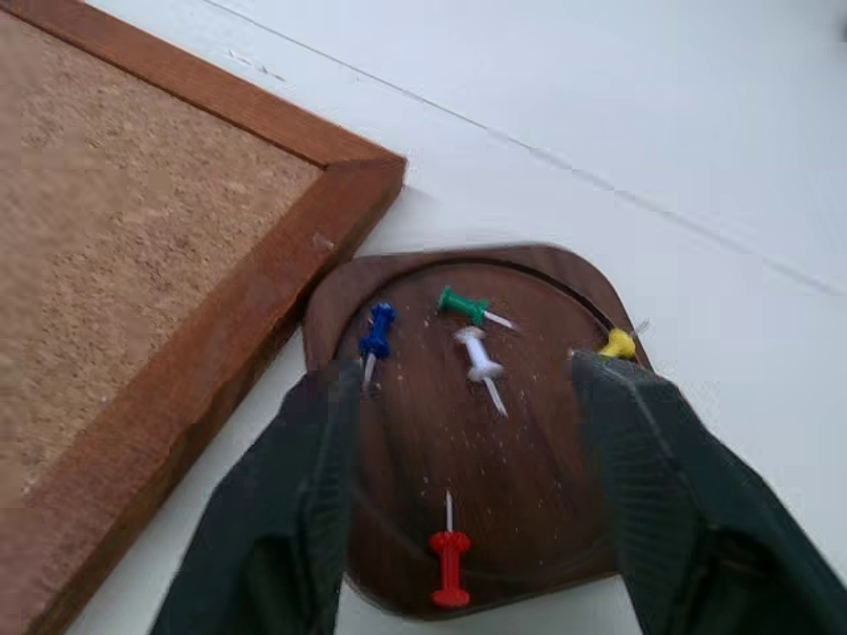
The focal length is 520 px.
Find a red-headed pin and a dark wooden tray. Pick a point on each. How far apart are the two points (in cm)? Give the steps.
Red-headed pin: pixel (447, 543), depth ≈ 10.4 cm
Dark wooden tray: pixel (433, 437), depth ≈ 11.8 cm
Offset across the image ≈ 1.8 cm
Depth offset = 11.8 - 10.4 = 1.4 cm
Distance = sqrt(offset across the image^2 + depth offset^2) = sqrt(1.8^2 + 1.4^2) = 2.3 cm
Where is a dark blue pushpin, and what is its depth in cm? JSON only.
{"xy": [375, 349], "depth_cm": 12.4}
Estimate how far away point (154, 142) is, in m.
0.149
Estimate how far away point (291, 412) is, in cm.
8.3
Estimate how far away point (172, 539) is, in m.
0.105
